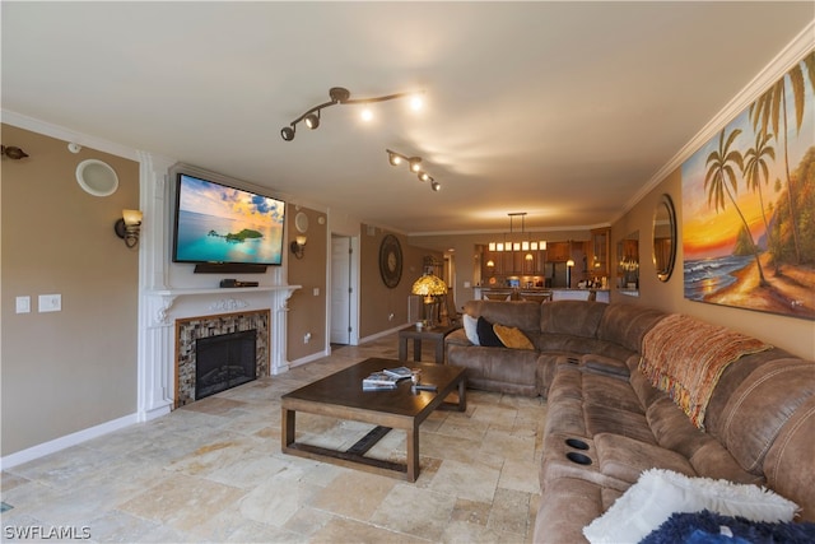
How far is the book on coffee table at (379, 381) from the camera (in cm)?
290.0
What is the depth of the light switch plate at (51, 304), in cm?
273.6
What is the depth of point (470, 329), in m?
4.418
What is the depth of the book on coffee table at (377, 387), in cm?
283.2
